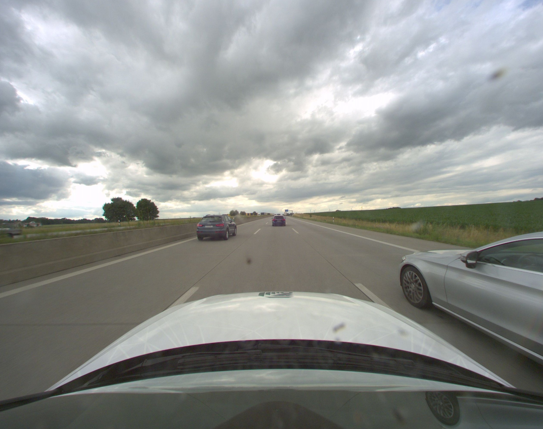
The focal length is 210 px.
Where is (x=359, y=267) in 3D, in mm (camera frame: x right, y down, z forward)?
(2465, 1464, 5798)

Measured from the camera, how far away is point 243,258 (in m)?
7.35

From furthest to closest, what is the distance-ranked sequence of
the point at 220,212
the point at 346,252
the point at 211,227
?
the point at 220,212, the point at 211,227, the point at 346,252

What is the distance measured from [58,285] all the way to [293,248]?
7332 mm

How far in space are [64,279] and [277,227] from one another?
68.7 ft

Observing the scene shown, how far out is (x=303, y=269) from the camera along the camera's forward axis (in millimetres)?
5724

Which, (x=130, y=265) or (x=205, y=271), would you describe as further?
(x=130, y=265)

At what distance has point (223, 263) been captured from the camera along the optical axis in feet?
21.6

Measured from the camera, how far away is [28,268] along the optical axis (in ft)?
17.2

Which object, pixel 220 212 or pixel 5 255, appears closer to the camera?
pixel 5 255

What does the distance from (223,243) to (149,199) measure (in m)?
61.8

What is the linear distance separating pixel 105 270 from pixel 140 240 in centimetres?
393

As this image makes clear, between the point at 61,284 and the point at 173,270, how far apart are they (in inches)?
90.4

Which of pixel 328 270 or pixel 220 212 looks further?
pixel 220 212

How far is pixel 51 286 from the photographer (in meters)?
4.61

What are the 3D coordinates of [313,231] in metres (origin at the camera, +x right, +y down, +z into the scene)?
(3.80, 1.49, 18.43)

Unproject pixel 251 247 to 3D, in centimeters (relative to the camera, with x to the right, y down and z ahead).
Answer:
(-92, 151, 980)

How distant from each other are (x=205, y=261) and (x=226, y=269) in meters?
1.37

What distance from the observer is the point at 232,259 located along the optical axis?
711 cm

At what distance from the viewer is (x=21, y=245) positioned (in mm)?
5218

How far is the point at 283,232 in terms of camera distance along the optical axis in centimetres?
1733

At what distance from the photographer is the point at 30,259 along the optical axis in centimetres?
534

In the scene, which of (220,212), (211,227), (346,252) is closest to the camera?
(346,252)
